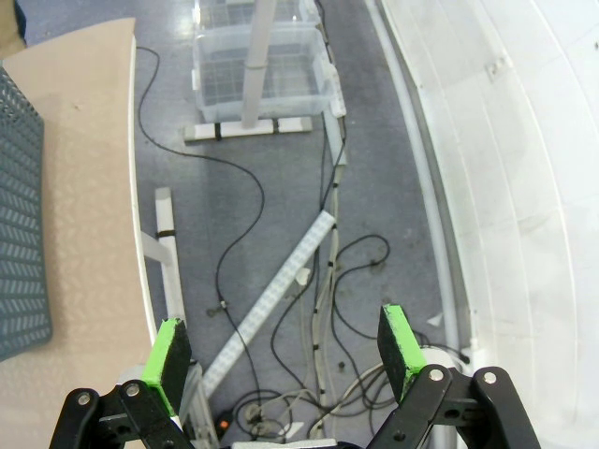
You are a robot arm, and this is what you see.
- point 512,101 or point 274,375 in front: point 512,101
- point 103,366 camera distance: 29.6cm
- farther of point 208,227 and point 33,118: point 208,227
